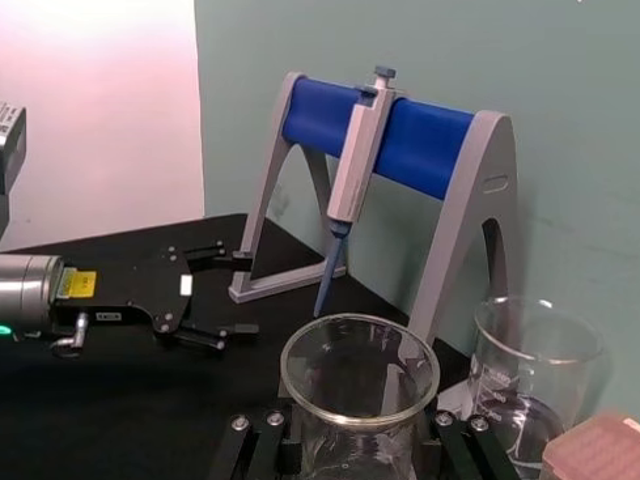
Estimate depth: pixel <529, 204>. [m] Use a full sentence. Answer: In camera coordinates, pixel <529, 204> has a depth of 0.459 m.
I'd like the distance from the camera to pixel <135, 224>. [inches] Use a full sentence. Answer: The range from the camera to pixel <135, 224> is 45.2 in.
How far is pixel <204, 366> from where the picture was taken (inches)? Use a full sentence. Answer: Relative to the camera, pixel <204, 366> sits at a depth of 20.6 in.
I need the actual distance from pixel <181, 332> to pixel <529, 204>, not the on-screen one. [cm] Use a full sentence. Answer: Between pixel <181, 332> and pixel <529, 204>, the distance is 31.7 cm.
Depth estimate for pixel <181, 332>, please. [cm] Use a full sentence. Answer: From where the picture was taken, pixel <181, 332> is about 39.0 cm away.
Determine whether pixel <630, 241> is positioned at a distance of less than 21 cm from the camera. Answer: No.
